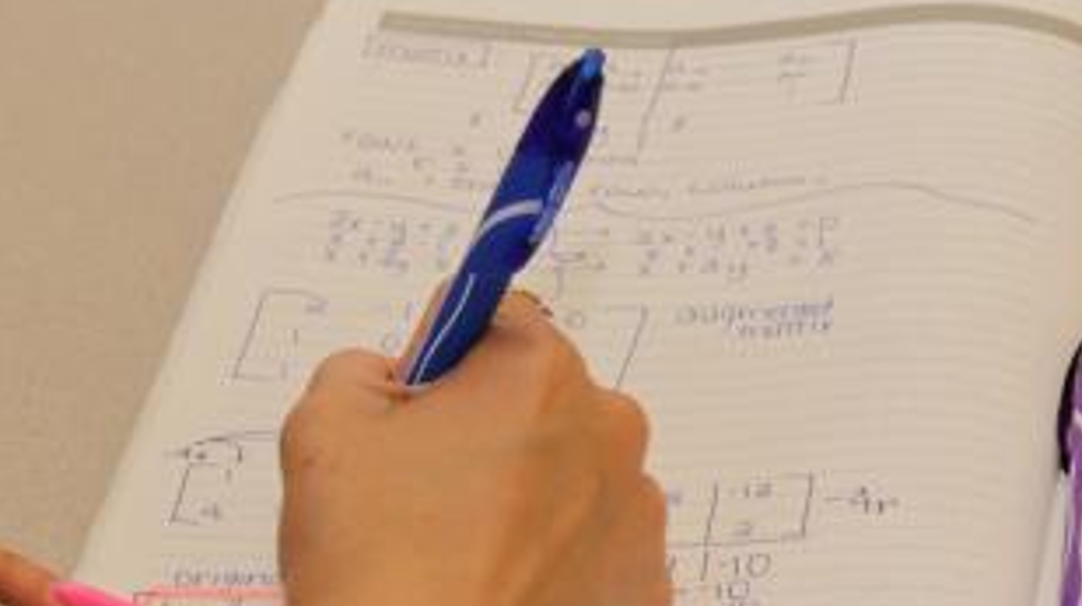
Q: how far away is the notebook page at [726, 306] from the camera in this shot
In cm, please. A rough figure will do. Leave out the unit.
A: 110
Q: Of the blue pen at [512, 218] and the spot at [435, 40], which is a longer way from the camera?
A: spot at [435, 40]
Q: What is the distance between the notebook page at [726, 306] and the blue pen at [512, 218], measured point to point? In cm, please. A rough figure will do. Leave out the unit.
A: 8
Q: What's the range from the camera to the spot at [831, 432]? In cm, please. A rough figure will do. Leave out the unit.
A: 106
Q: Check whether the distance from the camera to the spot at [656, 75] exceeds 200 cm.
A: No.
